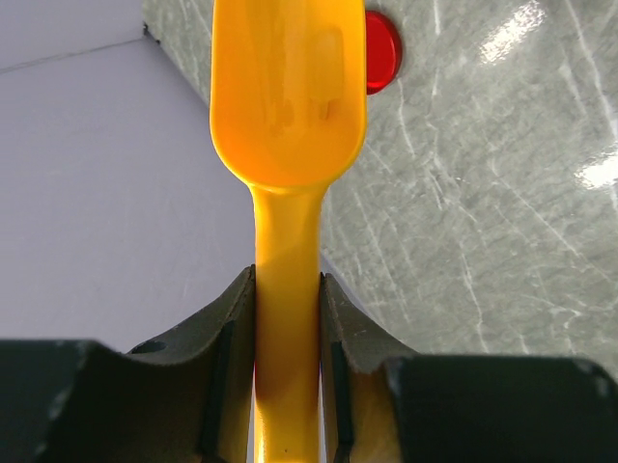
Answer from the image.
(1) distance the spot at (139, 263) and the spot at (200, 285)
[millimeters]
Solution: 82 mm.
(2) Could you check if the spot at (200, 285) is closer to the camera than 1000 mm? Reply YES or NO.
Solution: YES.
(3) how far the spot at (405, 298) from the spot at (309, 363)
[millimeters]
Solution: 357 mm.
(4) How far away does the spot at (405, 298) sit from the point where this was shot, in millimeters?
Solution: 464 mm.
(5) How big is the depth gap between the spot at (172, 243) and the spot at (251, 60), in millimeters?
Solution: 387 mm.
